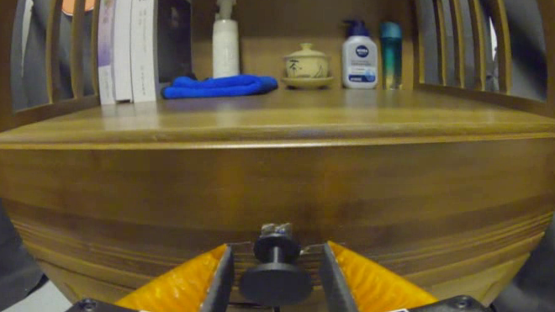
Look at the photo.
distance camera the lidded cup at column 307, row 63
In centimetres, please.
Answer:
Roughly 38.5 cm
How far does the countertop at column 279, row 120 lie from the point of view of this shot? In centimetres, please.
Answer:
Roughly 15.3 cm
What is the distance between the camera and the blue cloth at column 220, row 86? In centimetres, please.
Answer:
Roughly 34.0 cm
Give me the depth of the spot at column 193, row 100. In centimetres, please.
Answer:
Roughly 30.4 cm
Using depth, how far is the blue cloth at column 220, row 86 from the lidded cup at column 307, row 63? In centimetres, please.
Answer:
Roughly 13.9 cm
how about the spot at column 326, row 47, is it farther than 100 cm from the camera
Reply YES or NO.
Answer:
NO
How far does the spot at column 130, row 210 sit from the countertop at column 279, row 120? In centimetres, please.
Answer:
Roughly 11.1 cm
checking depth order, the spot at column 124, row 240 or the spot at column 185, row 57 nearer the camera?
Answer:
The spot at column 124, row 240
